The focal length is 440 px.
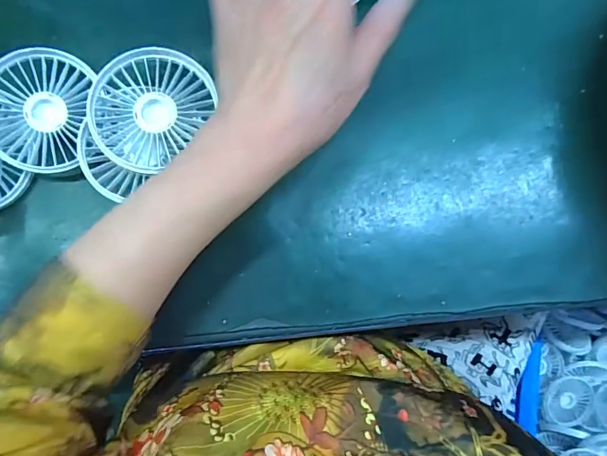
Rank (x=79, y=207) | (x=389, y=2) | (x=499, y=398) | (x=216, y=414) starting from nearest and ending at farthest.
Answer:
(x=216, y=414)
(x=389, y=2)
(x=79, y=207)
(x=499, y=398)

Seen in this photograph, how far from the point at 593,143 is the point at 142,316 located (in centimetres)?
31.6

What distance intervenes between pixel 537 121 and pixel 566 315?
23.65 inches

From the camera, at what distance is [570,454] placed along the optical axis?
772 mm

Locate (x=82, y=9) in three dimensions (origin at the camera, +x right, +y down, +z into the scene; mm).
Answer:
(-180, -174, 353)

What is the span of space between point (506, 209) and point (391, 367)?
133mm

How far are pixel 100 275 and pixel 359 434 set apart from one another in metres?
0.161

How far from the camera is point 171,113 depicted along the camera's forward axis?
0.995ft

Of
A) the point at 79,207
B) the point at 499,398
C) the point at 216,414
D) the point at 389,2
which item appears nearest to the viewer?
the point at 216,414

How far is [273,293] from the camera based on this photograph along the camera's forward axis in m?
0.311

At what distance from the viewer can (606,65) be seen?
0.340 meters

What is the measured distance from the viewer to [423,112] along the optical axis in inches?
12.89

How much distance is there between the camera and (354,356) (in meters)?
0.338

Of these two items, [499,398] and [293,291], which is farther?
[499,398]

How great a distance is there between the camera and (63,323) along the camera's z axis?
0.702ft

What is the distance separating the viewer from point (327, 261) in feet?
1.031

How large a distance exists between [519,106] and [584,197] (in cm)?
7.4

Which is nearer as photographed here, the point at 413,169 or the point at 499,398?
the point at 413,169

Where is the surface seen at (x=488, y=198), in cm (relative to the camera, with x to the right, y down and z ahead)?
(12.0, -1.7, 32.4)

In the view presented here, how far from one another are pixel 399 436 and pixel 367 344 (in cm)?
12.0

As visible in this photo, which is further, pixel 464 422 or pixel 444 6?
pixel 444 6

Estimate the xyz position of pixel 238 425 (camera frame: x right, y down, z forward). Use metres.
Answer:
(-0.033, 0.100, 0.210)

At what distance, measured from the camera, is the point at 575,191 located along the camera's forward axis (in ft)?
1.088
